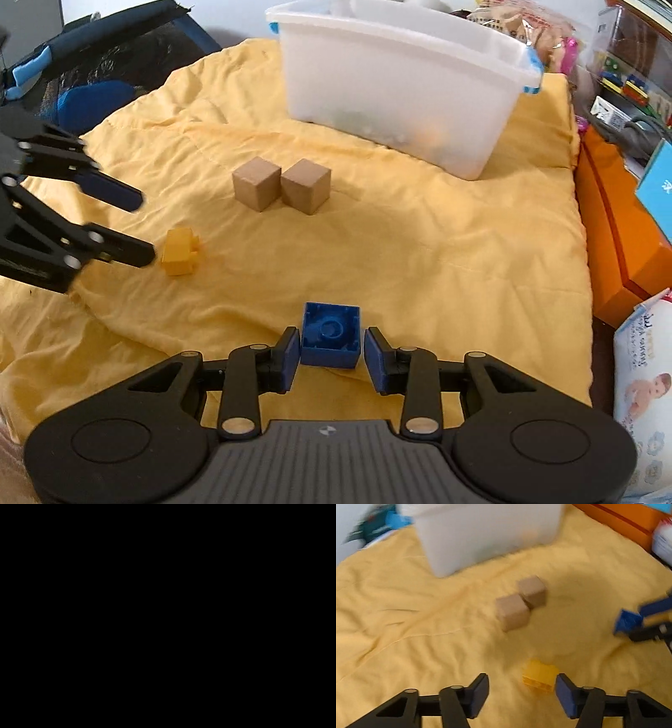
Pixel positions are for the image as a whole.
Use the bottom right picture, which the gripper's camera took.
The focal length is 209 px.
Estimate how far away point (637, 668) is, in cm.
19.4
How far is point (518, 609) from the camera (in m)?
0.222
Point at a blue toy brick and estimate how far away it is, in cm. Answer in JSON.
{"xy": [627, 622], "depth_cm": 21.4}
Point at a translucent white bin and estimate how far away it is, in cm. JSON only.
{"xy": [480, 516], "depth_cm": 25.6}
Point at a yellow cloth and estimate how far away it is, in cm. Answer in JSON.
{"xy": [411, 628], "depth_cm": 23.4}
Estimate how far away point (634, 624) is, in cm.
21.1
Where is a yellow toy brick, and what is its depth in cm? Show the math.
Pixel: (540, 677)
Edge pixels: (534, 688), (543, 662)
Apparent size = sqrt((543 - 534)^2 + (688 - 662)^2) = 28 px
True size: about 2.6 cm
Distance = focal length * true size / apparent size = 209 * 2.6 / 28 = 19.4 cm
